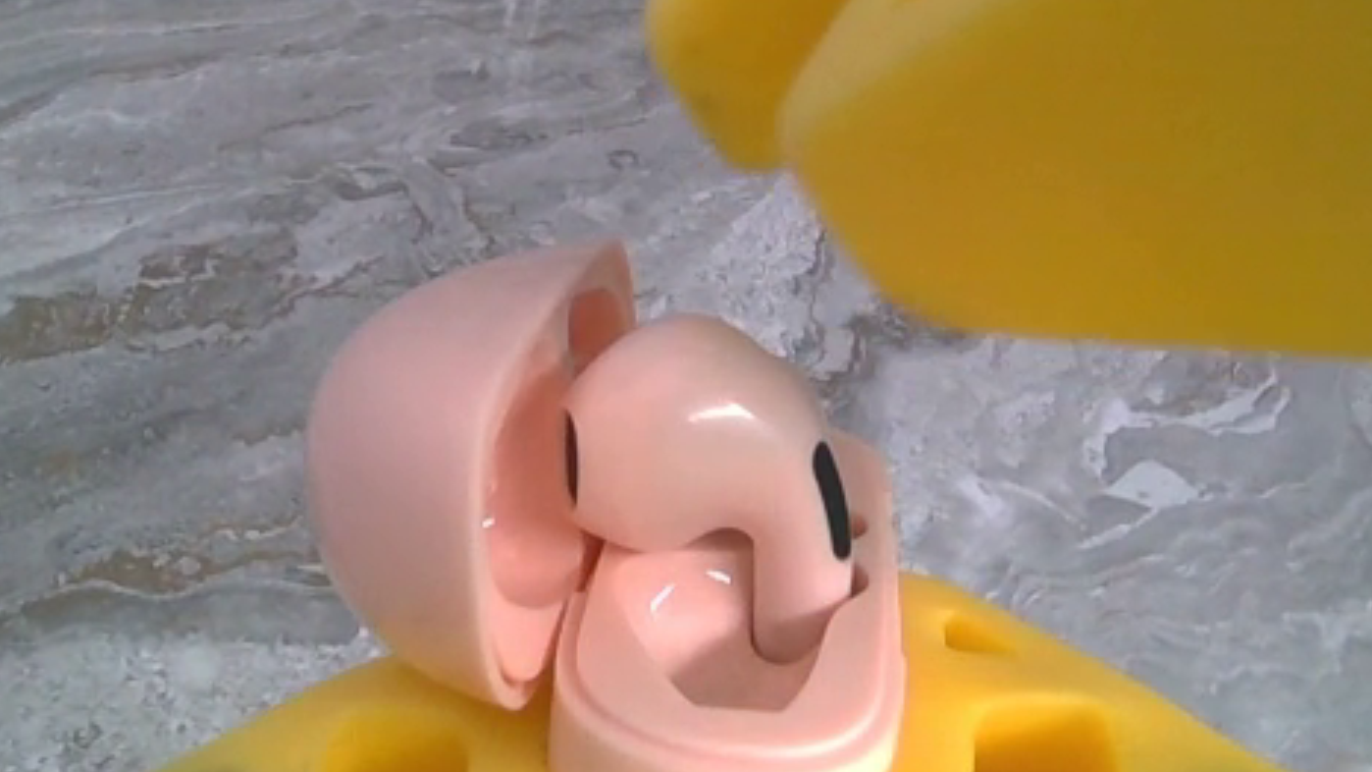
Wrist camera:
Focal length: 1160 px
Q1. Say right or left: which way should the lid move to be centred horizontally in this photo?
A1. right

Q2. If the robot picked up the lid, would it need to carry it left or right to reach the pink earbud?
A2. right

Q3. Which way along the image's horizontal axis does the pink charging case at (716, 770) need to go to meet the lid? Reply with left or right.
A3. left

